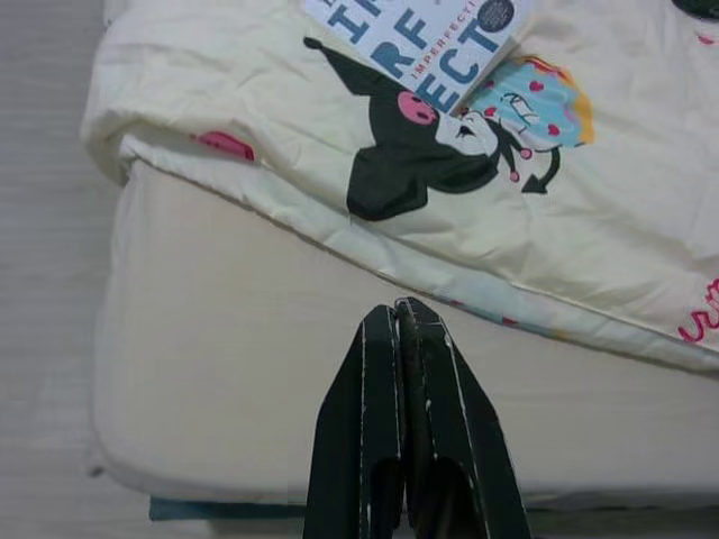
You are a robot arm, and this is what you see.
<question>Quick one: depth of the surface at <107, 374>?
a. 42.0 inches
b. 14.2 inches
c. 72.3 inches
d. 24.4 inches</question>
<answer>b. 14.2 inches</answer>
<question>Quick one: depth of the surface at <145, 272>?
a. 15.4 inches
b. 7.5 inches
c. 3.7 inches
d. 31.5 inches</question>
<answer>a. 15.4 inches</answer>
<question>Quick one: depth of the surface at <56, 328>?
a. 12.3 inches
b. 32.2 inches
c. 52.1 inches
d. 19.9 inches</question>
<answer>b. 32.2 inches</answer>
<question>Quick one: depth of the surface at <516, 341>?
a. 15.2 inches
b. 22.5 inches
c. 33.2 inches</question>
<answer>a. 15.2 inches</answer>
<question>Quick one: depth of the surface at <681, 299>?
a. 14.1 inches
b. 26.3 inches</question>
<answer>a. 14.1 inches</answer>
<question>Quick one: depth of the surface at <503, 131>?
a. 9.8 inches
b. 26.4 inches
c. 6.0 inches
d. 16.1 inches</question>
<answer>d. 16.1 inches</answer>
